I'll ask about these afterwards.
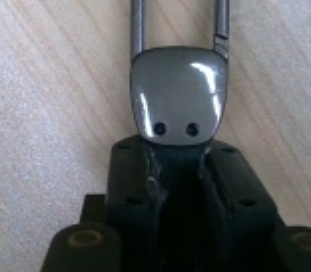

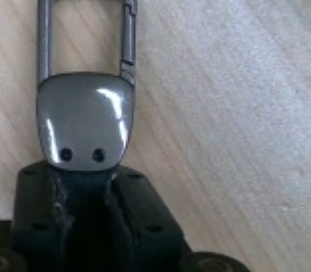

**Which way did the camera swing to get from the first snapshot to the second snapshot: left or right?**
right

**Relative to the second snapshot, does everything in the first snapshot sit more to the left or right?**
right

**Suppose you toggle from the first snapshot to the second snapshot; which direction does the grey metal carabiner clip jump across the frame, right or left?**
left

